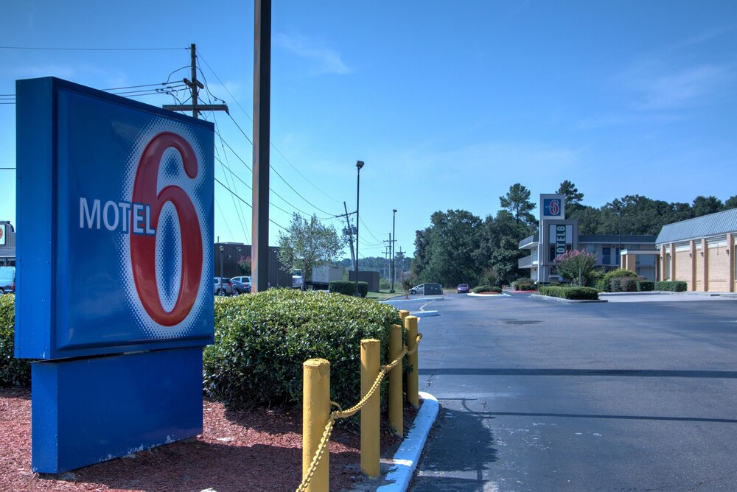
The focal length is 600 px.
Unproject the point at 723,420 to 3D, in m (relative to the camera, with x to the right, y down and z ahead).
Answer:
(4.09, 2.01, 6.97)

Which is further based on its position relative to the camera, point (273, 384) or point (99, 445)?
point (273, 384)

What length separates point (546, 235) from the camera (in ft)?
203

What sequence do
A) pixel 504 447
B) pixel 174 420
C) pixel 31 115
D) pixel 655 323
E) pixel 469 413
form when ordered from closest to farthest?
1. pixel 31 115
2. pixel 174 420
3. pixel 504 447
4. pixel 469 413
5. pixel 655 323

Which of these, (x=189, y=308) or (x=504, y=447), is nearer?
(x=189, y=308)

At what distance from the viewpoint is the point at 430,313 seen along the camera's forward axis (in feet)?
85.5

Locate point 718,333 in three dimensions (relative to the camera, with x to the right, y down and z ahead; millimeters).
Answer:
(9247, 2304, 15953)

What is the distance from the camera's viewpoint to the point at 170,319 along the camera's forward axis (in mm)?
4980

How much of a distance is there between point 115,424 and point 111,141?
2.12 m

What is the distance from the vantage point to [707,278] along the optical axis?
1763 inches

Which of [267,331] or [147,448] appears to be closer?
[147,448]

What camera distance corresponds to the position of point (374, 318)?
6094mm

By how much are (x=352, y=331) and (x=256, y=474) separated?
1.61 m

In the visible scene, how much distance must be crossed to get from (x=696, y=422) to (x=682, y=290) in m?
44.4

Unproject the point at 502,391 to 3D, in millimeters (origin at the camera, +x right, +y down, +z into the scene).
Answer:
(1984, 2159, 8969)

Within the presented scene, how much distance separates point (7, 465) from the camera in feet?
14.2

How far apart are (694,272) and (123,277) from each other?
168 feet

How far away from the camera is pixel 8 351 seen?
686 centimetres

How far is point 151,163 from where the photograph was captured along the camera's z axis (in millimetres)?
4867

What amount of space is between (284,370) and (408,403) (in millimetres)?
2352

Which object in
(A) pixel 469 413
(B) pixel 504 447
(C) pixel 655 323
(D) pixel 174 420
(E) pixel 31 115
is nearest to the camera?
(E) pixel 31 115

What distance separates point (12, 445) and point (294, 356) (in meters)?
2.34

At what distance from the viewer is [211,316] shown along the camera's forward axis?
17.6 feet
